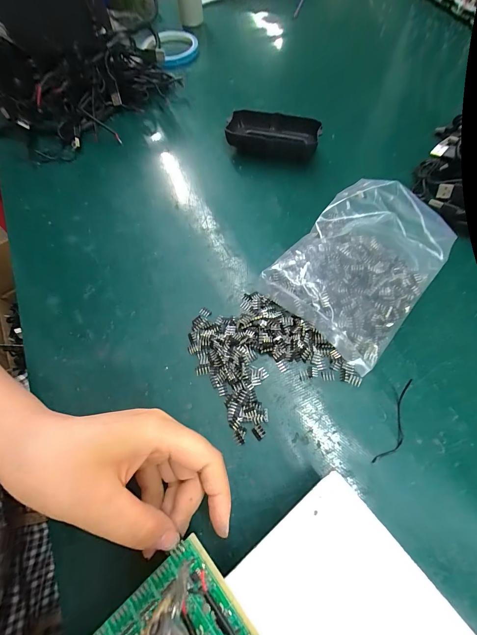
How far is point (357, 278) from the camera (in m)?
0.243
